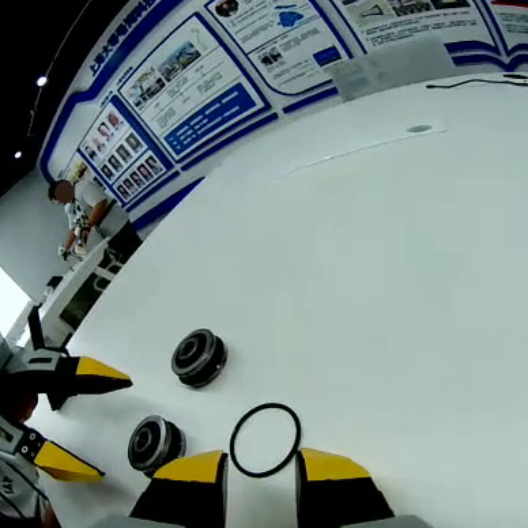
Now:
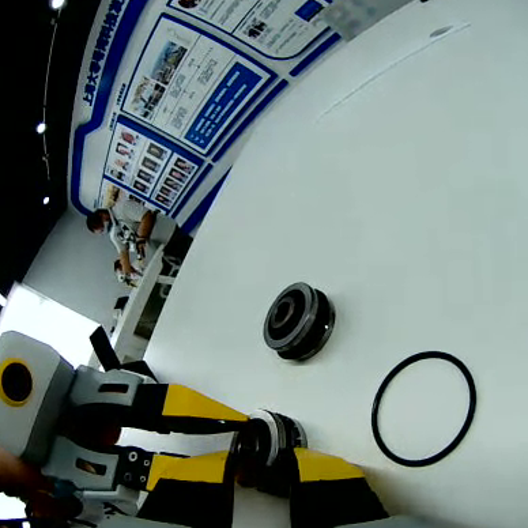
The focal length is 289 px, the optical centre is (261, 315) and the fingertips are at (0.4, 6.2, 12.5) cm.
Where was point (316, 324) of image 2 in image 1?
[210, 363]
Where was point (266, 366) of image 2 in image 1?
[167, 385]
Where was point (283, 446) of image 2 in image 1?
[166, 448]
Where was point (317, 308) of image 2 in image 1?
[214, 351]
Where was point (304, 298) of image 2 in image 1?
[205, 342]
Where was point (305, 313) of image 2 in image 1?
[204, 353]
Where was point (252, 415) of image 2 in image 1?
[149, 418]
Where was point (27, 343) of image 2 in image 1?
out of view
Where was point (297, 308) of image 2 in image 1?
[199, 348]
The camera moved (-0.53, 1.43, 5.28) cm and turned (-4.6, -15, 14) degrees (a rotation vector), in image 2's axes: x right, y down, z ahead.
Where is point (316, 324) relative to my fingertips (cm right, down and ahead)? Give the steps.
In image 1: (210, 363)
Lens distortion: too large to triangulate
Depth ≈ 14.6 cm
Right of the camera = (x - centre x) × depth / focal length = (316 - 261) × 14.6 / 289 = 2.8 cm
Down from the camera = (y - centre y) × depth / focal length = (324 - 315) × 14.6 / 289 = 0.5 cm
Offset = (right, down, depth) - fingertips = (2.8, 0.5, 14.6) - (0.4, 6.2, 12.5) = (2.4, -5.7, 2.1) cm
If I closed now, would that point be between the fingertips? no
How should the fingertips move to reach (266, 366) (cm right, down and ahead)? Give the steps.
In image 1: (167, 385)
Lens distortion: small
Corrected for the turn = (167, 385) rotated by (4.6, 15, -14) degrees = (262, 369)
Parallax in x = 262 - 266 = -4 px, too small to triangulate
Depth ≈ 18.7 cm
Right of the camera = (x - centre x) × depth / focal length = (266 - 261) × 18.7 / 289 = 0.3 cm
Down from the camera = (y - centre y) × depth / focal length = (366 - 315) × 18.7 / 289 = 3.3 cm
Offset = (right, down, depth) - fingertips = (0.3, 3.3, 18.7) - (0.4, 6.2, 12.5) = (-0.1, -2.9, 6.2) cm
If I closed now, would that point be between the fingertips? no
